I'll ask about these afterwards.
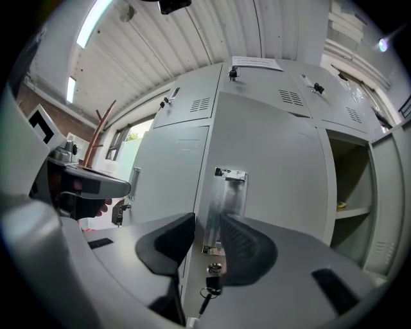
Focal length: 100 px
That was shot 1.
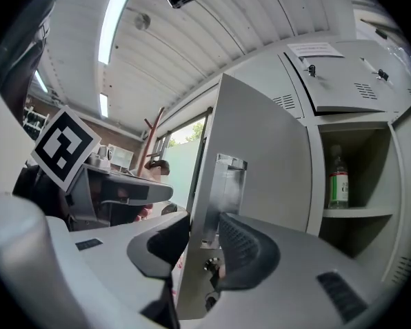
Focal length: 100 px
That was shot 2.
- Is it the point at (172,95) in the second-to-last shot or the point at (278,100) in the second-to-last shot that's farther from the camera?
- Checking the point at (172,95) in the second-to-last shot against the point at (278,100) in the second-to-last shot, the farther from the camera turns out to be the point at (172,95) in the second-to-last shot.
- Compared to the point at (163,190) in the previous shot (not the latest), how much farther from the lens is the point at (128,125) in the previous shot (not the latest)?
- The range offset of the point at (128,125) in the previous shot (not the latest) beyond the point at (163,190) in the previous shot (not the latest) is 213.4 centimetres.
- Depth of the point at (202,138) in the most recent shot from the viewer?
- Relative to the camera, the point at (202,138) in the most recent shot sits at a depth of 166.9 centimetres.
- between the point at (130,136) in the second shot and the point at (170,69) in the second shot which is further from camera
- Out of the point at (130,136) in the second shot and the point at (170,69) in the second shot, the one further from the camera is the point at (130,136) in the second shot.
